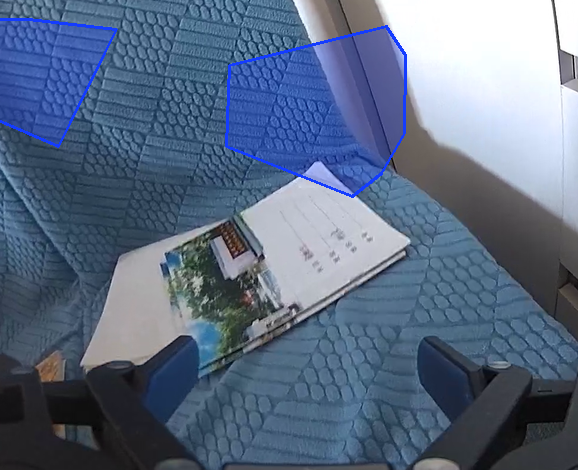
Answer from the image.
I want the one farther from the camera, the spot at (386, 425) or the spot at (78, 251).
The spot at (78, 251), it's more distant.
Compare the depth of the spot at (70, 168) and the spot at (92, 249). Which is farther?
the spot at (92, 249)
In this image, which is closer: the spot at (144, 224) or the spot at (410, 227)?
The spot at (410, 227) is in front.
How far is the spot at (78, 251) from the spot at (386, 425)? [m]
About 0.350 m apart.
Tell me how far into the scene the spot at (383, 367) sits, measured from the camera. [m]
Roughly 0.254 m from the viewpoint.
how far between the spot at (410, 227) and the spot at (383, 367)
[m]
My estimate is 0.125 m.
